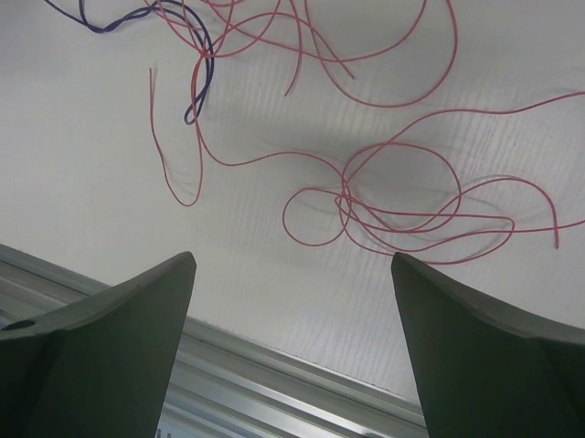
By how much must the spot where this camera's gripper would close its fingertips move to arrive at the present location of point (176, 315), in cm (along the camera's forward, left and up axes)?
(-2.2, 4.3, -1.8)

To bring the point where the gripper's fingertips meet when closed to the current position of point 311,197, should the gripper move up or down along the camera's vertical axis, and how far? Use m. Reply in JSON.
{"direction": "up", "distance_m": 0.031}

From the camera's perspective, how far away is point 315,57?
22.4cm

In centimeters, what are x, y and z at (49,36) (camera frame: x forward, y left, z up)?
(26.4, 18.8, 13.5)

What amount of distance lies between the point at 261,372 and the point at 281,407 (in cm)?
3.6

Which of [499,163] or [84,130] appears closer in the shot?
[499,163]

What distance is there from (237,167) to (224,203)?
0.098ft

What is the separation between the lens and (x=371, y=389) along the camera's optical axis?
0.907 ft

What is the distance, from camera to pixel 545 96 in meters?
0.199

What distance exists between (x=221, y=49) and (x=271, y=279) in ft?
0.545

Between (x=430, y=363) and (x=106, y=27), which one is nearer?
(x=430, y=363)

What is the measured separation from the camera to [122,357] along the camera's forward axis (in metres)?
0.088

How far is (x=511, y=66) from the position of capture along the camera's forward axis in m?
0.200

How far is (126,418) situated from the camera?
9.0cm

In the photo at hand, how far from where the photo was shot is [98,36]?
0.835 feet

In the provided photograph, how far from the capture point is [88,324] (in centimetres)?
7.3

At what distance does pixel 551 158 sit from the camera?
8.00 inches

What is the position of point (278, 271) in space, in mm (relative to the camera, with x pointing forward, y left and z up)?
(267, 15, -41)

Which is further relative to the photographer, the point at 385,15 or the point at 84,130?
the point at 84,130

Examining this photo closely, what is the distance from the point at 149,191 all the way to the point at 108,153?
0.146 feet

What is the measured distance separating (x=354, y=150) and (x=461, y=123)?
65 mm

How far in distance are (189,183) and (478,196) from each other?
199mm

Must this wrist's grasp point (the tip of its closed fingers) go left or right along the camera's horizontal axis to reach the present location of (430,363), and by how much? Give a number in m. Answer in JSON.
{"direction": "right", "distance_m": 0.042}

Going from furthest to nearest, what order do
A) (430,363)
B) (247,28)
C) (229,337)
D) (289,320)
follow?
(229,337) > (289,320) > (247,28) > (430,363)

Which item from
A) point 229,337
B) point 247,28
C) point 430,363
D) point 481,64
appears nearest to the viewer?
point 430,363

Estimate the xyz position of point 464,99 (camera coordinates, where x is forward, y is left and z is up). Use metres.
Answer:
(0.209, -0.098, 0.070)

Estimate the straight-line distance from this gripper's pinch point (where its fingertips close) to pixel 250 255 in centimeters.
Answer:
12.6
